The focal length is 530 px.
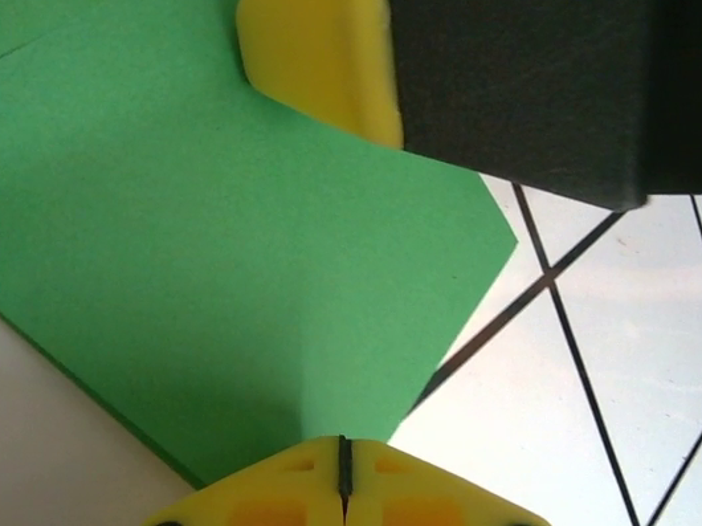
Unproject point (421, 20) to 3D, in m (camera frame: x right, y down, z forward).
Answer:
(0.009, -0.031, 0.068)

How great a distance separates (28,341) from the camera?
0.254 ft

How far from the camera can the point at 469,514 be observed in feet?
0.22

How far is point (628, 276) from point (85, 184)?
167 millimetres

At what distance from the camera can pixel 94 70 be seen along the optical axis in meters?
0.08

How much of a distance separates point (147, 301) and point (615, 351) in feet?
0.49

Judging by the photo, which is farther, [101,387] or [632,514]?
[632,514]

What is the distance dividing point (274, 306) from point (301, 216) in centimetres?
1.9

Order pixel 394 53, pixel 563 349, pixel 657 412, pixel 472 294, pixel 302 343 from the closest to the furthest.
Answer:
pixel 394 53 → pixel 302 343 → pixel 472 294 → pixel 563 349 → pixel 657 412

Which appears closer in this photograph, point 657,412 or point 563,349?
point 563,349

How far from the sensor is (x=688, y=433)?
198 millimetres

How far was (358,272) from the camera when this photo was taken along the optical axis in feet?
0.37

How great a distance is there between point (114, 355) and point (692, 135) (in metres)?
0.09

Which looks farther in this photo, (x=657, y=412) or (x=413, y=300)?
(x=657, y=412)

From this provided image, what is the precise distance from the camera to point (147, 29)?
0.294 feet

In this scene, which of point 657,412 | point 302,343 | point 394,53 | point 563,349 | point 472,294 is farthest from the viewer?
point 657,412

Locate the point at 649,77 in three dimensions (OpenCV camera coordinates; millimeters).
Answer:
(37, -23, 65)

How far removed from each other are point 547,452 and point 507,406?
0.02 metres

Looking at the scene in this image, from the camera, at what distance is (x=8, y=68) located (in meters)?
0.08

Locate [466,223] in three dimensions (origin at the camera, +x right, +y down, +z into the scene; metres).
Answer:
(0.029, -0.010, 0.134)

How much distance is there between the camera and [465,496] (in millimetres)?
69

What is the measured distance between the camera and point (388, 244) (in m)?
0.12

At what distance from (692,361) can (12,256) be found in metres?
0.23
